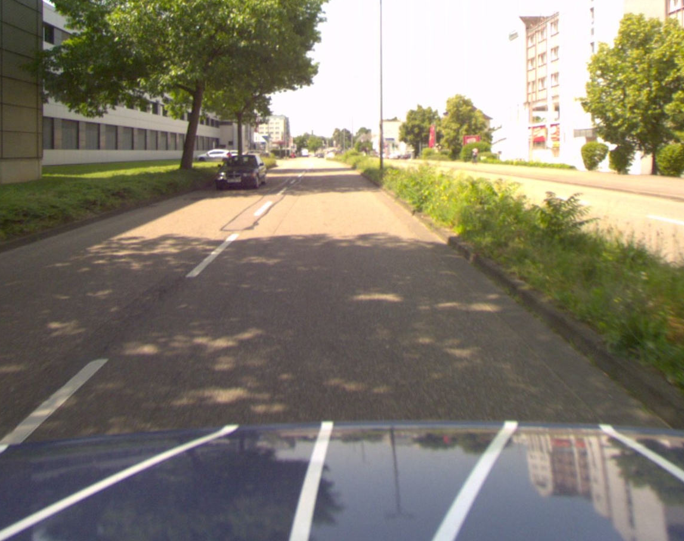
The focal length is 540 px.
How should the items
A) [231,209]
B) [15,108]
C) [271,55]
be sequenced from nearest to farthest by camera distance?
[231,209] < [271,55] < [15,108]

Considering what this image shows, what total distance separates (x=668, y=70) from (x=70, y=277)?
93.2ft

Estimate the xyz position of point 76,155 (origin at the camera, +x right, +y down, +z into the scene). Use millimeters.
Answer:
(-19955, -8555, 39278)

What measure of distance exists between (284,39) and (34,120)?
1262 cm

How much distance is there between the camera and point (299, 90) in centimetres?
4120

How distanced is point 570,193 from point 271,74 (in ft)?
45.8

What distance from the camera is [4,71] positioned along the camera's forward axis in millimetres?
20333

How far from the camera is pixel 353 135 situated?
64.3 metres

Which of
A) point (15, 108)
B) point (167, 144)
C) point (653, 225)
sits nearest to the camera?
point (653, 225)

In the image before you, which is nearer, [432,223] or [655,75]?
[432,223]

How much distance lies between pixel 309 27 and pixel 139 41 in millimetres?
10560

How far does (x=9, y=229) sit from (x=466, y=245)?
789 cm

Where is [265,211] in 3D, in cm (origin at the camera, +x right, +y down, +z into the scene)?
(-205, -160, 1437)

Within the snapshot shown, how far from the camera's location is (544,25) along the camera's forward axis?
196 ft

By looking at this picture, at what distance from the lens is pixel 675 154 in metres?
25.8

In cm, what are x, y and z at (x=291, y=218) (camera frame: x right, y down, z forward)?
(-122, -129, 1298)

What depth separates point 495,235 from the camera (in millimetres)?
7627

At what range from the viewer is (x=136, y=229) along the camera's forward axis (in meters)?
11.6

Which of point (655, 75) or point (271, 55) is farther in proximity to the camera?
point (655, 75)

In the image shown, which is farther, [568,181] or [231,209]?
[568,181]

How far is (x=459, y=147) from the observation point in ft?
225

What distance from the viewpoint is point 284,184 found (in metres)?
24.5

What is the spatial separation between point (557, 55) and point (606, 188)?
43858 mm
